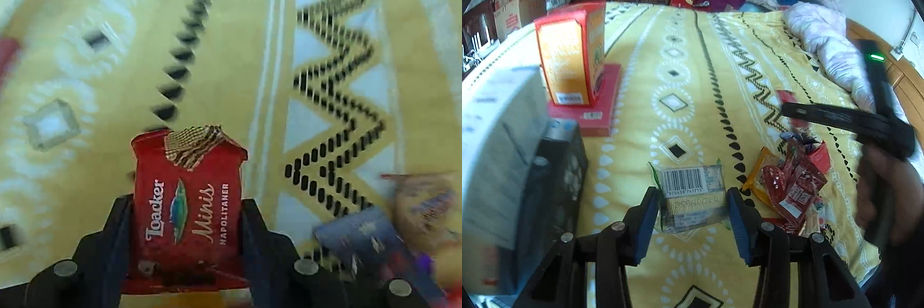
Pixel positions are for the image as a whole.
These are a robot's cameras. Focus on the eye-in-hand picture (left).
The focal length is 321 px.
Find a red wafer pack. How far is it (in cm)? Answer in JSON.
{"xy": [189, 202], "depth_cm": 11.3}
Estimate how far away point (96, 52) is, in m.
0.287
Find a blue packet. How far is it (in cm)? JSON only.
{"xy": [369, 239], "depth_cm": 15.4}
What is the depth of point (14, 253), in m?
0.193
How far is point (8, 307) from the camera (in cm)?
6.4
